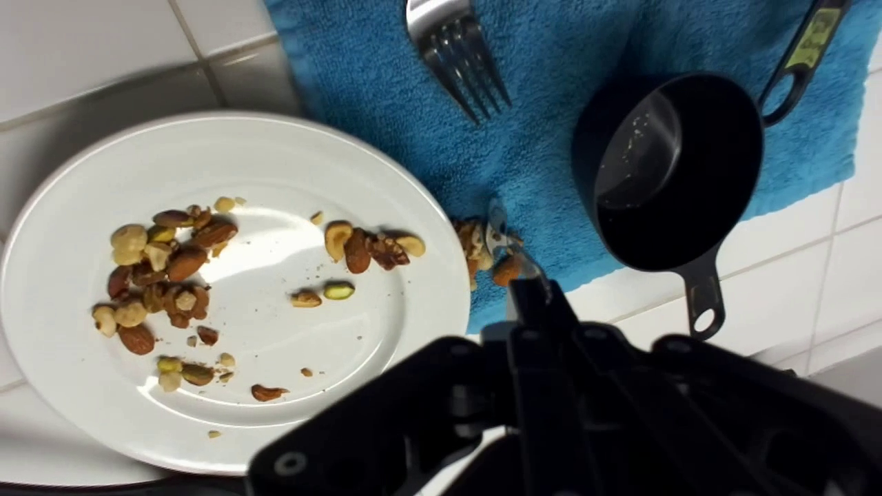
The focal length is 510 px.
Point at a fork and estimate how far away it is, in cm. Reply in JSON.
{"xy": [442, 21], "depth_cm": 21.7}
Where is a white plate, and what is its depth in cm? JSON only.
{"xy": [277, 160], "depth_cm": 21.7}
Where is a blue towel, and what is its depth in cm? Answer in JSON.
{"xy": [561, 42], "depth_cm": 23.8}
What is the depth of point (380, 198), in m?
0.234
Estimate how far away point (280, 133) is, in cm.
20.9
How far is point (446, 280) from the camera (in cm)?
26.7
